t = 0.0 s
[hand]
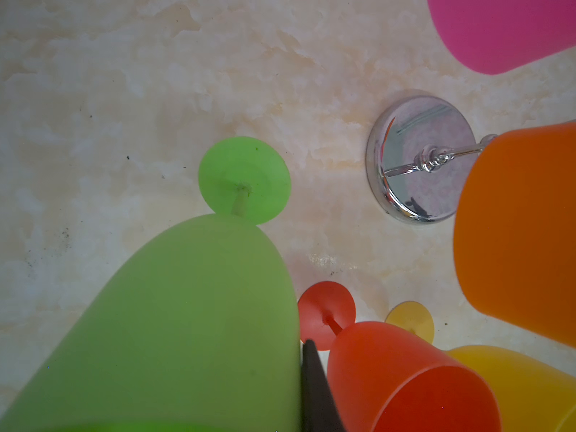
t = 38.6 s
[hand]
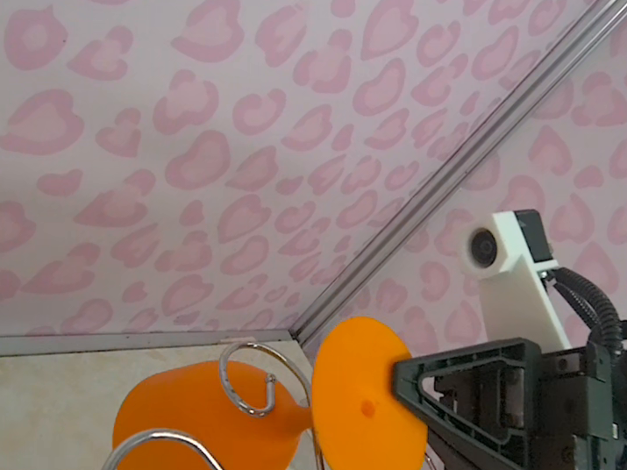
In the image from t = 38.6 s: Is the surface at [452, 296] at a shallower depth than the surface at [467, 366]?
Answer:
nope
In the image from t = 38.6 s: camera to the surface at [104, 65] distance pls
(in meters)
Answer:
about 0.488 m
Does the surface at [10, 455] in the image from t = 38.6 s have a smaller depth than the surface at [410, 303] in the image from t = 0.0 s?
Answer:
nope
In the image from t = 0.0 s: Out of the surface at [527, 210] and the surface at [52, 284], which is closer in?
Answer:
the surface at [527, 210]
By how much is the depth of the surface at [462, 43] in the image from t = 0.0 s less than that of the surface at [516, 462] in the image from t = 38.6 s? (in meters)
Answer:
0.166 m
